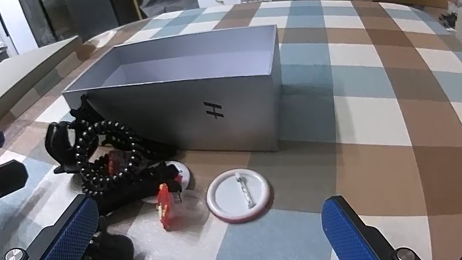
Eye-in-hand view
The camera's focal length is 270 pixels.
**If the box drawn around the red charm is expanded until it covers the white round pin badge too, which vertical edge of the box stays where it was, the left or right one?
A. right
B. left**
B.

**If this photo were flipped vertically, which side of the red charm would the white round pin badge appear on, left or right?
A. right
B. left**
A.

